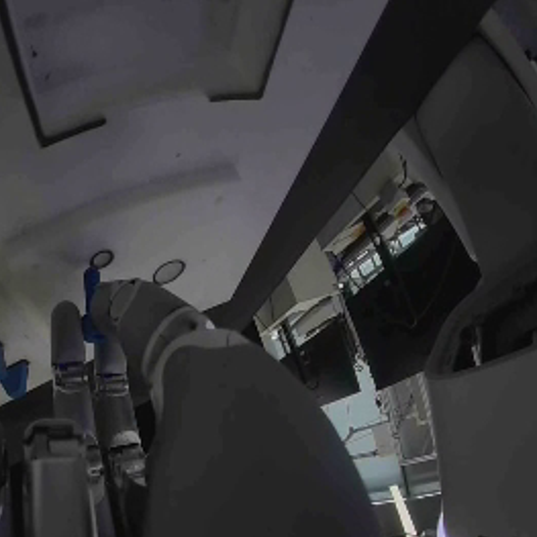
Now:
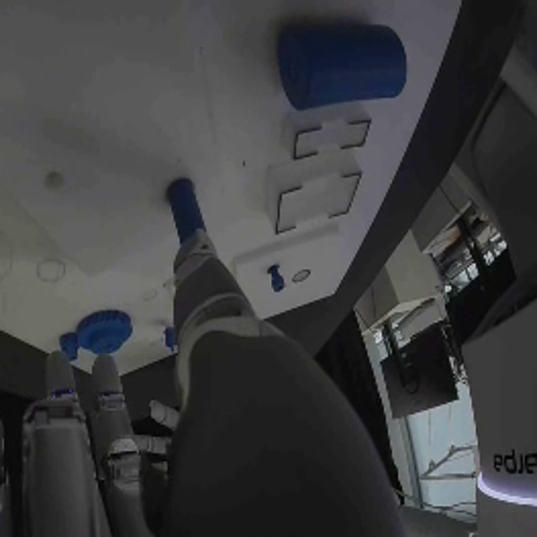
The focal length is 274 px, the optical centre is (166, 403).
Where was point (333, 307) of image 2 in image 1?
[232, 313]
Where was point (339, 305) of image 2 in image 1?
[239, 311]
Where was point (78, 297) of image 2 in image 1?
out of view
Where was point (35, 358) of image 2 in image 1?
out of view
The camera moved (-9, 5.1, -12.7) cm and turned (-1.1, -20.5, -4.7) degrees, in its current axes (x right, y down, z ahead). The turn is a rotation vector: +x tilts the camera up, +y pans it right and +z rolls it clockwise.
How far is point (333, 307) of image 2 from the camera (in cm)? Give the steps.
Same point in image 1: (232, 313)
Lens distortion: too large to triangulate
Depth ≈ 41.3 cm
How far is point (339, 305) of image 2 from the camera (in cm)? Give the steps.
Same point in image 1: (239, 311)
Lens distortion: too large to triangulate
Depth ≈ 41.3 cm
